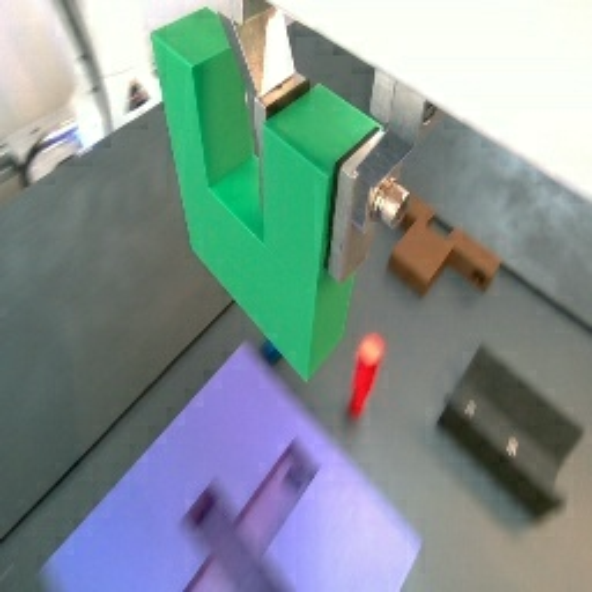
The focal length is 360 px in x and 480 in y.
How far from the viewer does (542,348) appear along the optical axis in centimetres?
47.4

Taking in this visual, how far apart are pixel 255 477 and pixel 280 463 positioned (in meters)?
0.031

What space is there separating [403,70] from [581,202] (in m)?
0.561

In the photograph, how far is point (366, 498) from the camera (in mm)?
332

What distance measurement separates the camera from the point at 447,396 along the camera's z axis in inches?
17.32

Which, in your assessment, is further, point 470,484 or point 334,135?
point 470,484

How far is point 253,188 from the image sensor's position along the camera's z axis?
0.190 metres

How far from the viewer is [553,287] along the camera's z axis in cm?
50.2

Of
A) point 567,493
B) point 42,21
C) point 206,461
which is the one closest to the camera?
point 206,461

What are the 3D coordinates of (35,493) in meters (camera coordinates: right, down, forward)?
(-0.263, 0.152, 0.372)

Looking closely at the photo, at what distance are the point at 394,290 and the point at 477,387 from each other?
144 mm

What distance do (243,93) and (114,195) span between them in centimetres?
29.4

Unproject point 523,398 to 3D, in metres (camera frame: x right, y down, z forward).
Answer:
(0.268, 0.086, 0.410)

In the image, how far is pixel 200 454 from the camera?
0.350 metres

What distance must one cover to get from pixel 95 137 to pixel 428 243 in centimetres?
48.6

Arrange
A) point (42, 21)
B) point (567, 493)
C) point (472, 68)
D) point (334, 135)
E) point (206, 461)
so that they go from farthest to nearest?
point (42, 21) → point (567, 493) → point (206, 461) → point (334, 135) → point (472, 68)

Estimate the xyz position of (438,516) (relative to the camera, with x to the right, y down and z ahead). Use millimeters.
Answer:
(156, 171, 376)

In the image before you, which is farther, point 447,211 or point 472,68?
point 447,211

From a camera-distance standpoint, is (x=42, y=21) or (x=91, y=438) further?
(x=42, y=21)

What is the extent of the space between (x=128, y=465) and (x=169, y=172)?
262 millimetres

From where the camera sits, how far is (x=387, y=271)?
0.533 m

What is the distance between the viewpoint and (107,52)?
48.1 centimetres

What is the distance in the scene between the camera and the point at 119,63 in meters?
0.497
